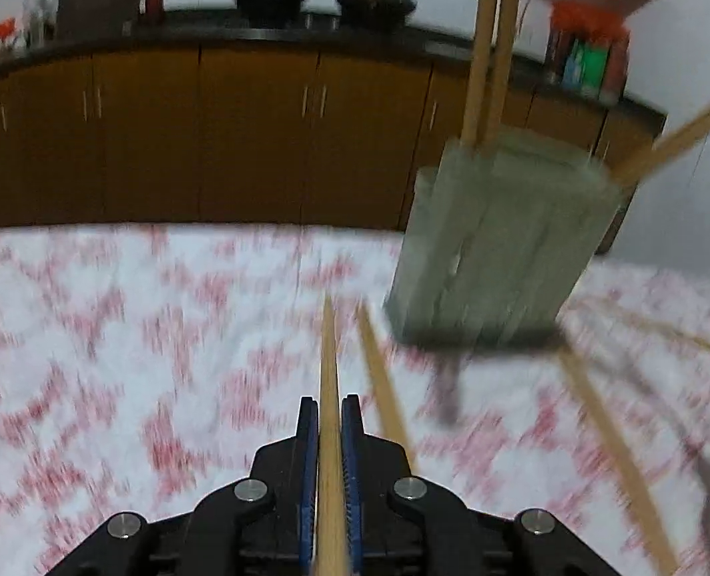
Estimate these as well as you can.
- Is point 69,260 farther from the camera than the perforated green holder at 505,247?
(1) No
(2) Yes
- (2) Yes
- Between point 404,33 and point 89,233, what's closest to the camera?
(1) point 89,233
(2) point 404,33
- (1) point 89,233
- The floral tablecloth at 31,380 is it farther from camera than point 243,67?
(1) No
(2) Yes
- (1) No
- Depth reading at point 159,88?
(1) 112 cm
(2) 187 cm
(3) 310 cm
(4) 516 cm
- (1) 112 cm
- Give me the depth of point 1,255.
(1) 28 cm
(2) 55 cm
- (1) 28 cm
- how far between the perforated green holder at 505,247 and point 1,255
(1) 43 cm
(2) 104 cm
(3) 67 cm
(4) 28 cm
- (1) 43 cm
